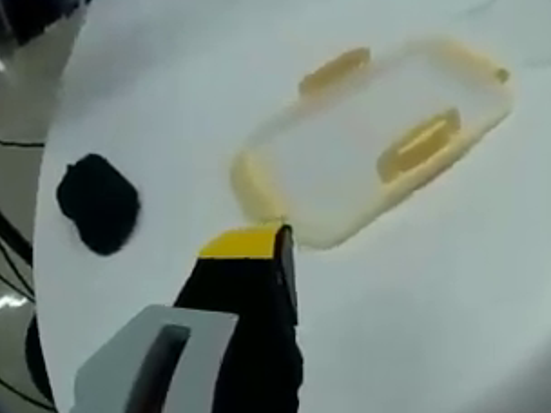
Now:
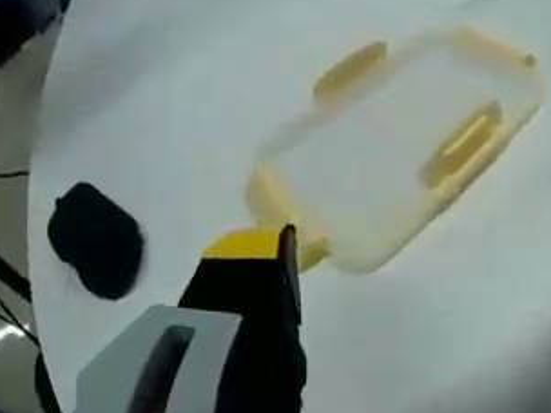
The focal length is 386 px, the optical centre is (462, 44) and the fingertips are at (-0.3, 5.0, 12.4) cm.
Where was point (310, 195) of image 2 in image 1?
[287, 180]
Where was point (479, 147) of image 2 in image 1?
[436, 150]
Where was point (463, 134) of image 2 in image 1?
[418, 136]
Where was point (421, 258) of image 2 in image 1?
[375, 243]
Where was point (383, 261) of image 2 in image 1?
[339, 241]
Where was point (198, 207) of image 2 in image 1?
[191, 183]
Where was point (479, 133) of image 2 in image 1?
[436, 136]
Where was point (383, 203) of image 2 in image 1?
[348, 192]
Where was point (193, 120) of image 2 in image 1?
[195, 108]
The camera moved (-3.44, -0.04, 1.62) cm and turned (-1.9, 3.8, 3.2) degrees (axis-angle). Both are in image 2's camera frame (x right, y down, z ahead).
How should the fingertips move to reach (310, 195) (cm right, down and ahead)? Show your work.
In image 1: (287, 180)
Lens distortion: too large to triangulate
Estimated depth: about 19.0 cm
Right of the camera: about -8.5 cm
Down from the camera: about 8.3 cm
From the fingertips = (right, down, depth) - fingertips = (-8.5, 8.3, 19.0) - (-0.3, 5.0, 12.4) = (-8.2, 3.3, 6.6) cm
Between the fingers? no
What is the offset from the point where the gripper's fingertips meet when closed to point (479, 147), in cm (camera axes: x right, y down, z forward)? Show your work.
In image 1: (436, 150)
Lens distortion: small
Without the rotation = (436, 150) rotated by (1.9, -3.8, -3.2) degrees = (416, 139)
Shift in x = 416 - 479 = -63 px
Pixels from centre = 416 - 462 = -46 px
Depth = (focal length * move right - pixels from centre * move ahead) / shift = (386 * (-3.44) - (-46) * 1.62) / (-63) = (-1327.84 - (-74.52)) / (-63) = -1253.32 / (-63) = 19.9 cm
Right of the camera: about 0.9 cm
Down from the camera: about 5.5 cm
From the fingertips = (right, down, depth) - fingertips = (0.9, 5.5, 19.9) - (-0.3, 5.0, 12.4) = (1.2, 0.5, 7.5) cm
Between the fingers? no
